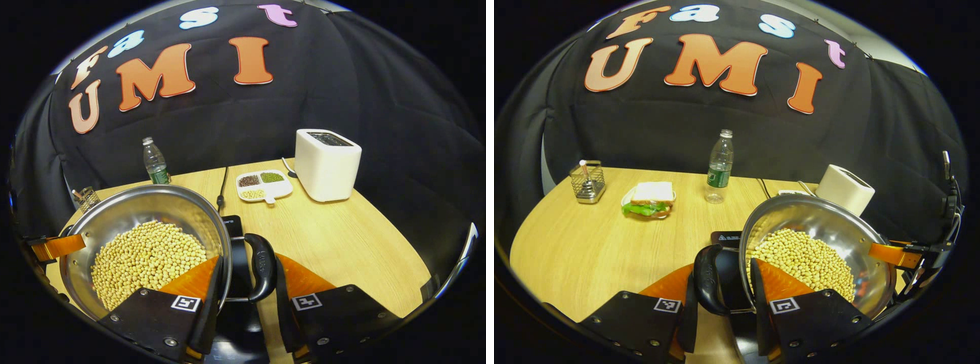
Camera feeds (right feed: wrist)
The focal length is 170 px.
- Compare the depth of the surface at (630,269) and the surface at (667,228). Which is farther?
= surface at (667,228)
- Work out whether the black induction cooktop at (724,236) or the surface at (623,83) is the more distant one.
= surface at (623,83)
- How far from the camera would you say the surface at (710,66) is (inches)?
= 17.6
- camera to the surface at (827,115) distance pls
Give it in inches.
= 23.2
- Let me know the depth of the surface at (838,255). Give it in inches.
= 9.3
- In this picture, how far from the camera is the surface at (710,119) (inches)?
= 22.6
